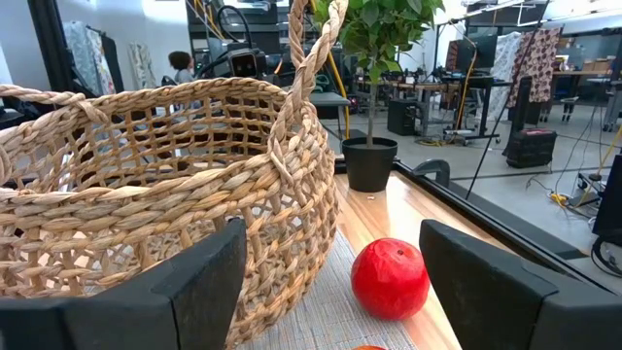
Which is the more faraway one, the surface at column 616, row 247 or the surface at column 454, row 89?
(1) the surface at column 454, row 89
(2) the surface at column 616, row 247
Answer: (1) the surface at column 454, row 89
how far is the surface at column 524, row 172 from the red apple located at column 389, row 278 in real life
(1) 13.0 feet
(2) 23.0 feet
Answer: (1) 13.0 feet
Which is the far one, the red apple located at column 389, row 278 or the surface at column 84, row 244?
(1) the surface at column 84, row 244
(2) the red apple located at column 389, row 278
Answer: (2) the red apple located at column 389, row 278
